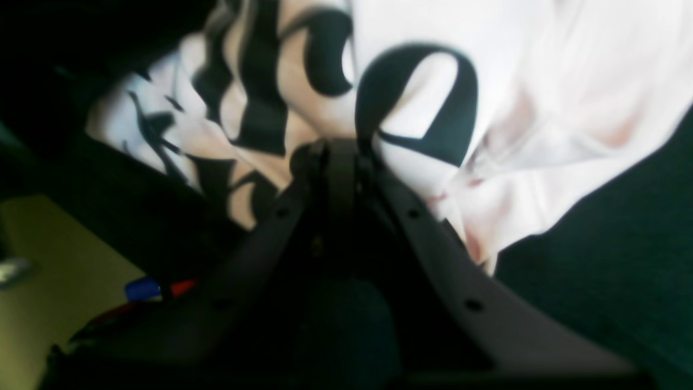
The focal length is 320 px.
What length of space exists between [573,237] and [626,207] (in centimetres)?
2.0

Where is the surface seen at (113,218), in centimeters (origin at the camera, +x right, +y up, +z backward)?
(-15.5, -1.6, -21.6)

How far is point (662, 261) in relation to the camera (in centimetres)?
11.8

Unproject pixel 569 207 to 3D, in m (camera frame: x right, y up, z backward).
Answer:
(0.083, -0.005, -0.120)

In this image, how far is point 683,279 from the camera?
11.6 centimetres

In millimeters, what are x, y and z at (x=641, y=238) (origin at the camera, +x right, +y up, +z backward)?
(109, -16, -119)

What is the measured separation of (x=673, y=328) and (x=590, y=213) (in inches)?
2.10

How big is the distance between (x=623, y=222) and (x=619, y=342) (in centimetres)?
5.0

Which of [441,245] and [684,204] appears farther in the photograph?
[684,204]

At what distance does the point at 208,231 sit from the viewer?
0.193 meters

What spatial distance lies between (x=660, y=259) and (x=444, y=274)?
4.31 inches

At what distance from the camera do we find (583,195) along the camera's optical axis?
4.63 inches

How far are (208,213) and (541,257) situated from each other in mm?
171

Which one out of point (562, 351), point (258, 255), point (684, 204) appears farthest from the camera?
point (684, 204)

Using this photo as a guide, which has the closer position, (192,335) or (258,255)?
(192,335)

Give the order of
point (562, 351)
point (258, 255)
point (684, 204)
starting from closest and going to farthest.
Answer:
point (562, 351), point (258, 255), point (684, 204)

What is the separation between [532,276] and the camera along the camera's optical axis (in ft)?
0.447

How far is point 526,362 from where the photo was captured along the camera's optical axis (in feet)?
0.155

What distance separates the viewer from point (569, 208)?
0.395 feet

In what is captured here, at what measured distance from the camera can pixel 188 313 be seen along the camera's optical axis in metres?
0.055

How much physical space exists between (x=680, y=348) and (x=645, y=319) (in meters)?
0.016

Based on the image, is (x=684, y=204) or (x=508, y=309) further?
(x=684, y=204)

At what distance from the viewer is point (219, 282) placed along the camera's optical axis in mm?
64
